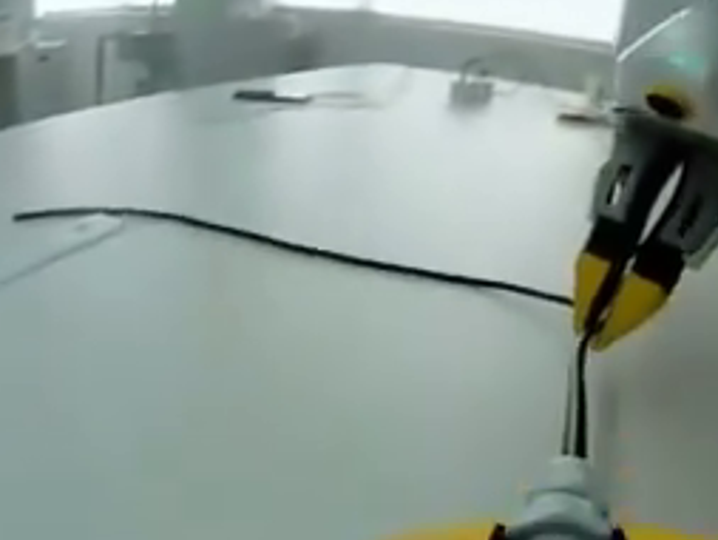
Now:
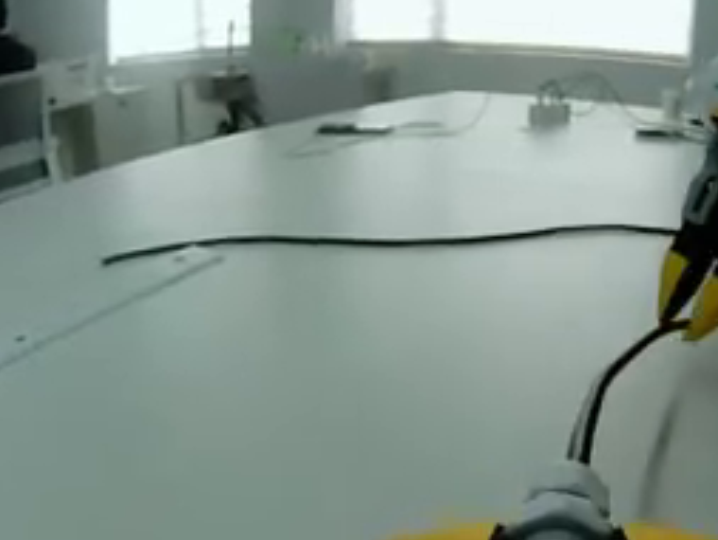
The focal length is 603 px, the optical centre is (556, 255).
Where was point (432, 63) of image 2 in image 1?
[357, 34]
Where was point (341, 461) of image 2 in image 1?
[245, 461]
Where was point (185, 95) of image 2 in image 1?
[107, 52]
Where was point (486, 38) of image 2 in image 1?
[414, 11]
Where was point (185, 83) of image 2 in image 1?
[108, 41]
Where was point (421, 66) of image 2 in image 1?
[345, 36]
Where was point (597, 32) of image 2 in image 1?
[526, 13]
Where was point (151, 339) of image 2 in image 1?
[50, 315]
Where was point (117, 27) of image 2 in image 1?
out of view
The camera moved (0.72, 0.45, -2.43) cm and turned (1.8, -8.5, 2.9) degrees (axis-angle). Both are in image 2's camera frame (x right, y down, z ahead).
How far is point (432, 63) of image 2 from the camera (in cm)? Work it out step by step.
In image 1: (357, 34)
Lens distortion: too large to triangulate
Depth ≈ 268.6 cm
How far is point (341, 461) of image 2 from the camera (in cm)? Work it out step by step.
In image 1: (245, 461)
Lens distortion: too large to triangulate
Depth ≈ 28.8 cm
